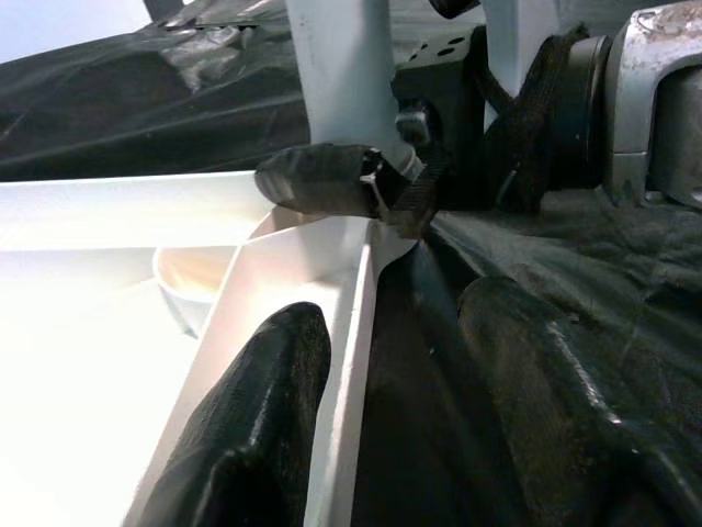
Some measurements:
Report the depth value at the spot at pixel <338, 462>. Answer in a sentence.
The z-distance from the camera to the spot at pixel <338, 462> is 11.3 cm.

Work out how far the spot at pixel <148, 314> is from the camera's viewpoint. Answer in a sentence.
In this image, the depth of the spot at pixel <148, 314> is roughly 19.8 cm.

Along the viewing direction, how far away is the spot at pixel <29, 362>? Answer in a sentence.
Along the camera's viewing axis, the spot at pixel <29, 362> is 18.8 cm out.

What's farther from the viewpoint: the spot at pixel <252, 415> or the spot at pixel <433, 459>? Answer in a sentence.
Of the pair the spot at pixel <252, 415> and the spot at pixel <433, 459>, the one farther out is the spot at pixel <433, 459>.

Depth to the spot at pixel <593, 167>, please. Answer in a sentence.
The spot at pixel <593, 167> sits 13.3 cm from the camera.

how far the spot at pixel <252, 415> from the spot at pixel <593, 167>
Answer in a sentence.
A straight line from the spot at pixel <252, 415> to the spot at pixel <593, 167> would be 12.3 cm long.

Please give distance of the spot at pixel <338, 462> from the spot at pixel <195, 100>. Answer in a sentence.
As the crow flies, the spot at pixel <338, 462> to the spot at pixel <195, 100> is 30.2 cm.

